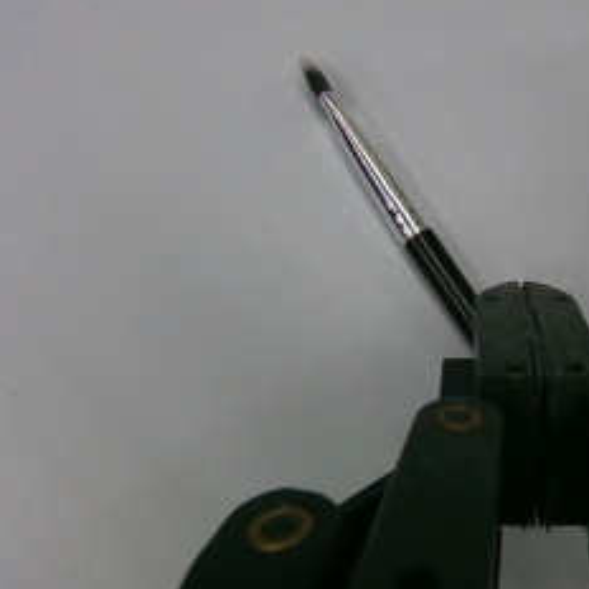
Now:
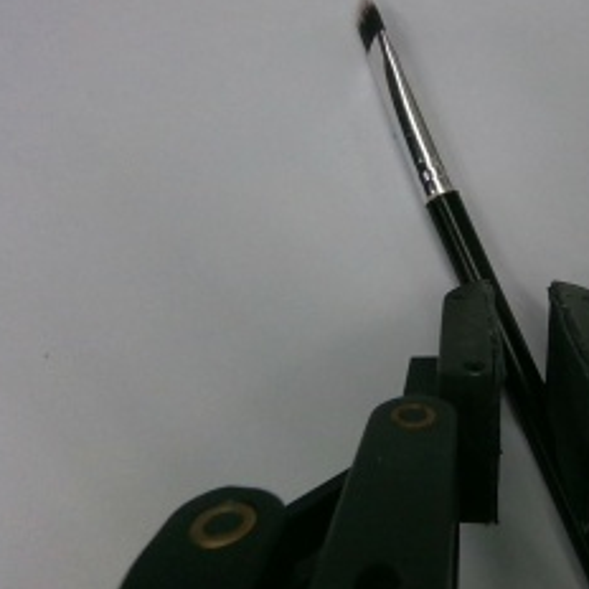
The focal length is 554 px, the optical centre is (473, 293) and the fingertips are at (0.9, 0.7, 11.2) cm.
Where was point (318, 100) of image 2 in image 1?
[284, 146]
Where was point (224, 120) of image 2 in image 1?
[197, 162]
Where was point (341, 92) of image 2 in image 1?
[306, 139]
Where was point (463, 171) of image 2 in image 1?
[433, 210]
